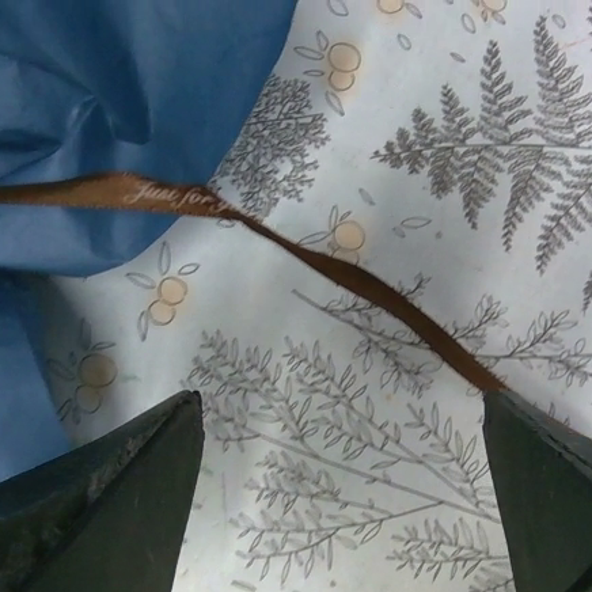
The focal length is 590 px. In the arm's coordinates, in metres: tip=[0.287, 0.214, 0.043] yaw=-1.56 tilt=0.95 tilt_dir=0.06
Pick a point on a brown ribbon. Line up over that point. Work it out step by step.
Brown ribbon: pixel (117, 190)
Spot straight below the gripper: (352, 398)
Offset right in the image ≈ -0.055 m
Offset up in the image ≈ 0.054 m
Image right, in the arm's axes = (cos(yaw), sin(yaw)) = (cos(-1.56), sin(-1.56)) = (0.011, -1.000)
Image up, in the arm's axes = (-sin(yaw), cos(yaw)) = (1.000, 0.011)
Move = offset right × image right + offset up × image up = -0.055 × (0.011, -1.000) + 0.054 × (1.000, 0.011) = (0.053, 0.056) m
New position = tip + move = (0.287, 0.214) + (0.053, 0.056) = (0.340, 0.270) m
Distance to move = √(0.053² + 0.056²) = 0.077 m
Lined up already (within 0.02 m)? 0.077 ≥ 0.02, so no
